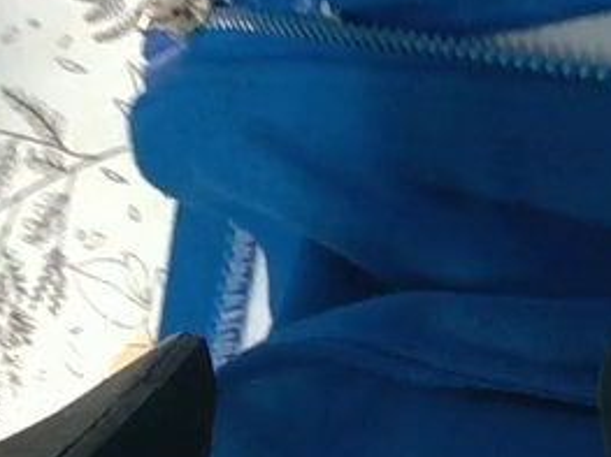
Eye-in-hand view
In this image, the depth of the point at (544, 434) is roughly 14.8cm.
In this image, the depth of the point at (133, 133) is roughly 19.6cm.
In this image, the depth of the point at (547, 363) is roughly 14.5cm.
In this image, the depth of the point at (600, 407) is roughly 14.2cm.
In this image, the depth of the point at (8, 156) is roughly 25.7cm.
In this image, the depth of the point at (535, 360) is roughly 14.6cm.
